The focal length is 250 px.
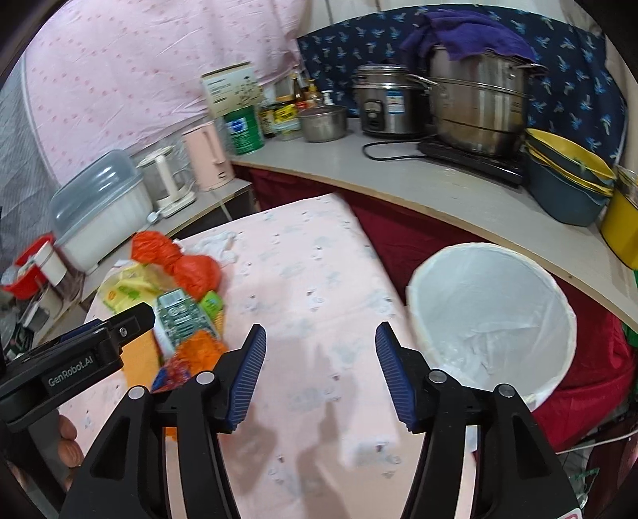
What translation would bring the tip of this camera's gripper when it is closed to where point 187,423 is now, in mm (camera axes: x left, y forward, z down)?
(39, -76, 8)

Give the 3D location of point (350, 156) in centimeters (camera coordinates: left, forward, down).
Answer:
(-8.0, 62.1, -30.5)

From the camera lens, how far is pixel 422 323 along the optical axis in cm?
25.0

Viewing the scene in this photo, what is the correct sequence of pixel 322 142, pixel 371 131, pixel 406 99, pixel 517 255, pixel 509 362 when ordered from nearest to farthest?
pixel 517 255 → pixel 509 362 → pixel 406 99 → pixel 371 131 → pixel 322 142

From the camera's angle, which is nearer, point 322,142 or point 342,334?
point 342,334

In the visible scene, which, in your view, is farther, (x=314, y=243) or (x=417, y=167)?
(x=417, y=167)

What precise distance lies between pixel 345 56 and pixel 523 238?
1052 mm

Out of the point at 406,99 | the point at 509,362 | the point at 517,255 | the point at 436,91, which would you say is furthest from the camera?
the point at 406,99

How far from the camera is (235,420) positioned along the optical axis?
0.213ft

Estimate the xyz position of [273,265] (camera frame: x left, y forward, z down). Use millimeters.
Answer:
(75, 392, -6)

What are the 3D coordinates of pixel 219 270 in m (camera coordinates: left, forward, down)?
(0.157, 0.364, 0.002)

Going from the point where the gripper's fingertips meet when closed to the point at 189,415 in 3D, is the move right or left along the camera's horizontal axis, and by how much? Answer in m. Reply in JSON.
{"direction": "left", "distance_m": 0.040}

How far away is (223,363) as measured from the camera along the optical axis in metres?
0.086

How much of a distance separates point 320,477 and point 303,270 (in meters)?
0.278

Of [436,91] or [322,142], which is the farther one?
[322,142]

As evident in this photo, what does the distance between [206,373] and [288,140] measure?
38.30 inches

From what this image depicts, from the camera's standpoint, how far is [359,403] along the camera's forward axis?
0.704ft

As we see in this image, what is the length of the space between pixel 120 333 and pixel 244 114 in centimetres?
91.7

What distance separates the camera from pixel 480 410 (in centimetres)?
6.0

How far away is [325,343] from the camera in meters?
0.274

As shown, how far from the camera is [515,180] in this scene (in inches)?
14.92

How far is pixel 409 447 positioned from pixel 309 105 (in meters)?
1.202

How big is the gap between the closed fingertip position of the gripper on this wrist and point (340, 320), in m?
0.166

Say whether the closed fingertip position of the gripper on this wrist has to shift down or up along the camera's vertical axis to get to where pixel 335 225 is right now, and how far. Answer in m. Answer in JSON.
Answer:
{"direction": "up", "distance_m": 0.112}

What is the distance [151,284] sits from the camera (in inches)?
13.02

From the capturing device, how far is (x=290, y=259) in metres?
0.392

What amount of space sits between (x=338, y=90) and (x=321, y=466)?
53.00 inches
